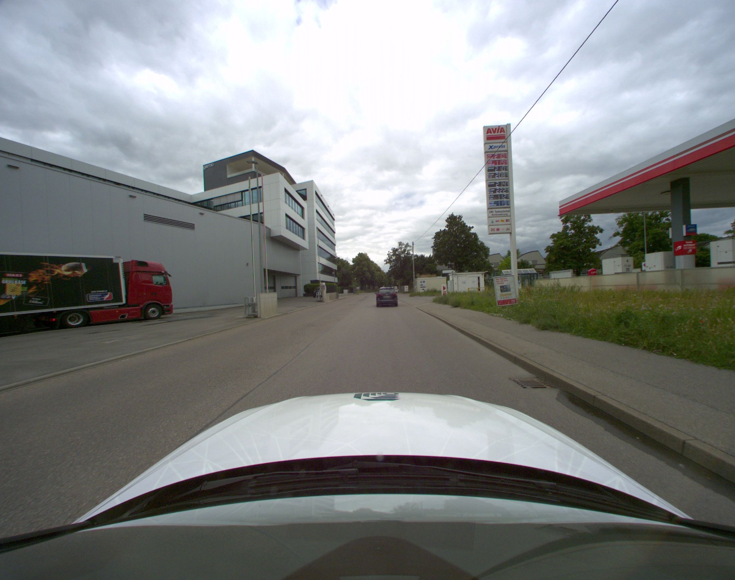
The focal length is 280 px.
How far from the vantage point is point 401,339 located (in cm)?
817

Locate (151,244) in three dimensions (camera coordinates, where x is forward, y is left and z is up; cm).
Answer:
(2176, 1749, 345)

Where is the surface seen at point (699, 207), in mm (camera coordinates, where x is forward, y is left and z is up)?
(15345, -18234, 4464)

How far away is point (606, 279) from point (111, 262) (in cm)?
2656

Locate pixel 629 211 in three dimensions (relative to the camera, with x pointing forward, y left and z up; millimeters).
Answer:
(15443, -14421, 4246)

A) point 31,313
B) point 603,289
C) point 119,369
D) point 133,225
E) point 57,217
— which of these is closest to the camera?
point 119,369

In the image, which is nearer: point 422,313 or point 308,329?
point 308,329

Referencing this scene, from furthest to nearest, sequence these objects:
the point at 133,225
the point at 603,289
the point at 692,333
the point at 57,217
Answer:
the point at 133,225 > the point at 57,217 > the point at 603,289 > the point at 692,333

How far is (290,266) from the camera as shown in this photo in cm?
4308

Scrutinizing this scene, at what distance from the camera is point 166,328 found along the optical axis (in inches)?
512

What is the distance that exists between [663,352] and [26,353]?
15.3 metres

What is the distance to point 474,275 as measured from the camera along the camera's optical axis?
4199cm

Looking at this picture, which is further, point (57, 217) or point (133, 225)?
point (133, 225)

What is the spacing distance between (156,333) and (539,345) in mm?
13514

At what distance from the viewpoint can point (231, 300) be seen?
93.2 feet

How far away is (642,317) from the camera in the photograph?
538 centimetres

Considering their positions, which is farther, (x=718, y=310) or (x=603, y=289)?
(x=603, y=289)

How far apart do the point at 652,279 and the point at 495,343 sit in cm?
922

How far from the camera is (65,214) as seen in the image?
1736 centimetres

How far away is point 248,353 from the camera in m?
6.87

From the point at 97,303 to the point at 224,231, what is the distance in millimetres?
13959

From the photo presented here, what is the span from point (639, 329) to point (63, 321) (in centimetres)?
2326

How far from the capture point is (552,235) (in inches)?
2007
